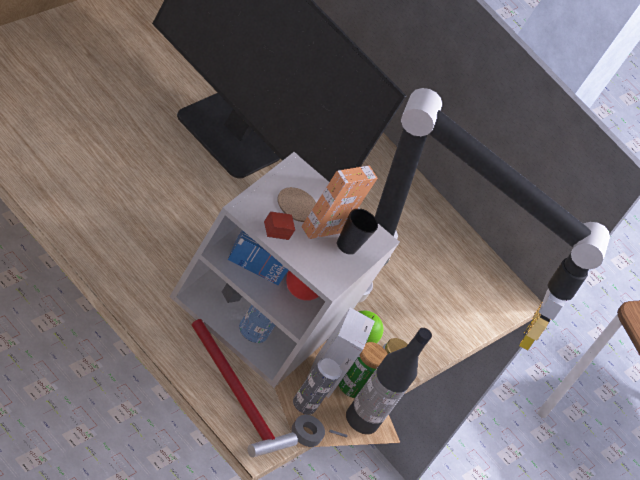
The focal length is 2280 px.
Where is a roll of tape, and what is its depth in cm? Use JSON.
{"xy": [312, 426], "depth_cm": 468.6}
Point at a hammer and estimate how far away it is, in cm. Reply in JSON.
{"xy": [243, 398], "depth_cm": 463.9}
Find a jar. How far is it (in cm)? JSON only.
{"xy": [362, 369], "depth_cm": 473.4}
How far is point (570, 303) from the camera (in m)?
6.45
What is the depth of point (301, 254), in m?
4.58
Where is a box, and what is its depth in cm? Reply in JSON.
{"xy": [339, 201], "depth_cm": 455.3}
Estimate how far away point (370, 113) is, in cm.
486.9
